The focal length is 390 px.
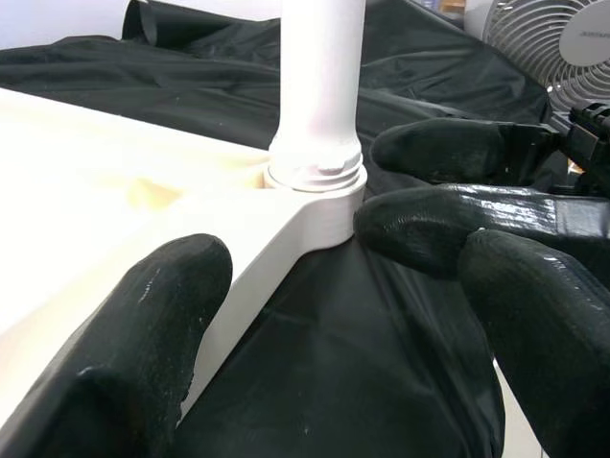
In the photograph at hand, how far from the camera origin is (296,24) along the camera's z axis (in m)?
0.15

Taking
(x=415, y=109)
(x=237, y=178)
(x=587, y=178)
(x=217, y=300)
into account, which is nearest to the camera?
(x=217, y=300)

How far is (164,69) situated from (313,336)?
1.124 ft

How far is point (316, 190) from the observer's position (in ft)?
0.57

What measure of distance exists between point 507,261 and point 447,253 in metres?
0.03

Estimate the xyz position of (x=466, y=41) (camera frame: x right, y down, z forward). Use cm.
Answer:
(21.1, -24.4, 50.4)

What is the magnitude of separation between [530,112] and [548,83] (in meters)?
0.07

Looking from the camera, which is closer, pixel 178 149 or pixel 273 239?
pixel 273 239

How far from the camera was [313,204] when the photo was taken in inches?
6.74

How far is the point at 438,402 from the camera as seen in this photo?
0.12m

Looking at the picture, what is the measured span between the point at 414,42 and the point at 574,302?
1.770ft

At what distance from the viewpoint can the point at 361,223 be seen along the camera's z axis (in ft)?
0.40

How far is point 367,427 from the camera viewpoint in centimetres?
11.7

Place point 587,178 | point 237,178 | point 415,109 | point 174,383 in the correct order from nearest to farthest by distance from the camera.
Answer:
point 174,383 → point 587,178 → point 237,178 → point 415,109

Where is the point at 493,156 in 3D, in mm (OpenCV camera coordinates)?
(82, -32, 167)

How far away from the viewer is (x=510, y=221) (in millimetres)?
103

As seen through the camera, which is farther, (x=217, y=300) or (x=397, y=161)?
(x=397, y=161)

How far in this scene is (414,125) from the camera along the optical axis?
6.59 inches

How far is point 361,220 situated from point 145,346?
76 mm

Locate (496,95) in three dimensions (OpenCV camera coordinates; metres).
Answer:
(0.228, -0.159, 0.459)

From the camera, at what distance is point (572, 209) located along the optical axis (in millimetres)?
102

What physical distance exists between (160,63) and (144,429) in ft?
1.34

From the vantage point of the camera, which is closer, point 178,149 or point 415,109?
point 178,149
